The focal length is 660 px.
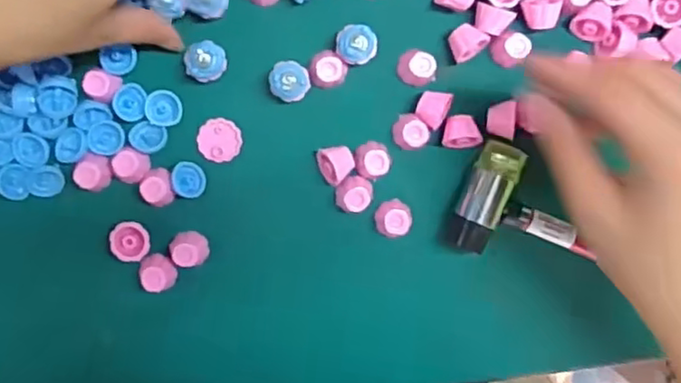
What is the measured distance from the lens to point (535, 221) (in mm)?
359

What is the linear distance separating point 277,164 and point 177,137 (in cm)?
5.7

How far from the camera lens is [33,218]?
35.8 cm

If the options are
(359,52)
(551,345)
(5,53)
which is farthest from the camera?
(551,345)

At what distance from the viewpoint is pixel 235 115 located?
1.177 feet

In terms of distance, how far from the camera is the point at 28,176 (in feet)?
1.151

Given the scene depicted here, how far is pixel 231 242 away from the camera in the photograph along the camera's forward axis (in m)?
0.371

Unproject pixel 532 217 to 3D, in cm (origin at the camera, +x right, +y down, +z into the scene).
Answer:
(10.3, 1.4, 35.9)

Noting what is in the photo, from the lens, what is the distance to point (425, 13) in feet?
1.179

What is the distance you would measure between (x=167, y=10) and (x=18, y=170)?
11.9cm

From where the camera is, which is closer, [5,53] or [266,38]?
[5,53]

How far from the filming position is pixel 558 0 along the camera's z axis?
1.150ft

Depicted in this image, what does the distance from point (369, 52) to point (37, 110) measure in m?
0.178

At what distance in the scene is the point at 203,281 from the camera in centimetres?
37.1

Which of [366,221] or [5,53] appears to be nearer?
[5,53]

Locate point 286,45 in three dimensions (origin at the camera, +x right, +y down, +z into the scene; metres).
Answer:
(-0.030, -0.080, 0.357)

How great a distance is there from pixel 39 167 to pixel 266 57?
0.449ft

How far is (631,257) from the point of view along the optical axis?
277 mm

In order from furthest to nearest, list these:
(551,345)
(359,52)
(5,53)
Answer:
1. (551,345)
2. (359,52)
3. (5,53)

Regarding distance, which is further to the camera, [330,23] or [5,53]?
[330,23]

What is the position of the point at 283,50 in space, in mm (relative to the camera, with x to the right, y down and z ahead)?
(-31, -77, 357)

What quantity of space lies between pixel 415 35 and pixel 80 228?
0.698 ft
